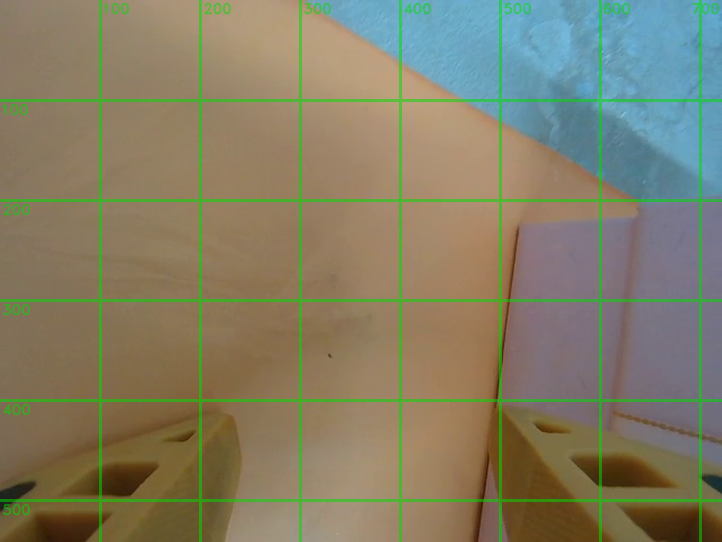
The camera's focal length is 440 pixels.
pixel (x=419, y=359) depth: 12.3 centimetres
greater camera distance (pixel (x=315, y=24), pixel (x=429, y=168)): pixel (x=429, y=168)
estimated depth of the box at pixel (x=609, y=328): 11.1 centimetres
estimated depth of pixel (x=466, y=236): 13.2 centimetres
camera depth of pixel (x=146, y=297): 8.5 centimetres
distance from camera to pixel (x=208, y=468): 7.8 centimetres
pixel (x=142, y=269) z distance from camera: 8.5 centimetres
